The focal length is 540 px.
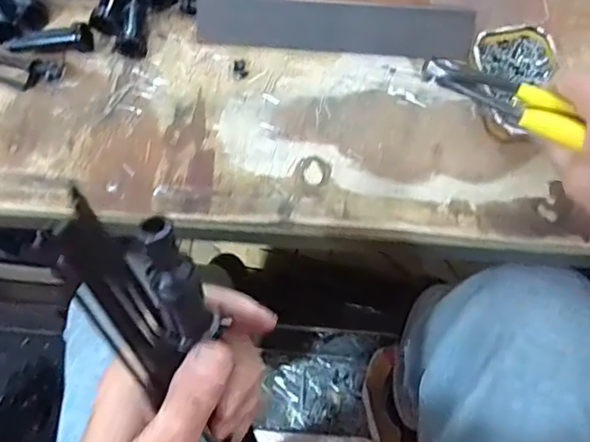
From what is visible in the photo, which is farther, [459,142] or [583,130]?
[459,142]

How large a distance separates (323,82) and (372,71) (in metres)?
0.04

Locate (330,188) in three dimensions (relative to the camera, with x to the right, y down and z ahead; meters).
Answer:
(0.026, -0.024, 0.386)

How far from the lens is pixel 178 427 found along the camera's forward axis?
22.7 cm

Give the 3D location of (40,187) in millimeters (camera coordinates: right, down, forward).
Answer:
(-188, -26, 401)

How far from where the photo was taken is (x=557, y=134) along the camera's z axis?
0.957 ft

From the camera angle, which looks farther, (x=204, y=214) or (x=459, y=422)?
(x=459, y=422)

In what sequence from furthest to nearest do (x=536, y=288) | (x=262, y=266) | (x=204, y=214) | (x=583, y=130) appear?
(x=262, y=266) → (x=536, y=288) → (x=204, y=214) → (x=583, y=130)

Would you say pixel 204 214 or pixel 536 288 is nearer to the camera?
pixel 204 214

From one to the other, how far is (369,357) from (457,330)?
1.935 feet

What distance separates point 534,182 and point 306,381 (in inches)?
29.41

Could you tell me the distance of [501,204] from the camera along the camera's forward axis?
377mm

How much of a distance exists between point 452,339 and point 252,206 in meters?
0.22

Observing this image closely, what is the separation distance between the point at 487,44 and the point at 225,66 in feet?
0.68

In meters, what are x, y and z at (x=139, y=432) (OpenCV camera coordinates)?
(-0.064, 0.087, 0.232)

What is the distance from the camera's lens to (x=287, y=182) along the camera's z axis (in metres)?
0.39

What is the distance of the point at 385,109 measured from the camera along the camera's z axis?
40.6 centimetres

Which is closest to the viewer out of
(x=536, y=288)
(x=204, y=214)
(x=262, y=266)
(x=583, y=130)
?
(x=583, y=130)

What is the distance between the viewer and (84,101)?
1.365 ft

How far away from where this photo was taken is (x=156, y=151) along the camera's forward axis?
0.40 m

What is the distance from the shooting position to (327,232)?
38.4cm

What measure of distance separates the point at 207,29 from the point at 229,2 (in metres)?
0.03

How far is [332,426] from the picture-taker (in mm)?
1018
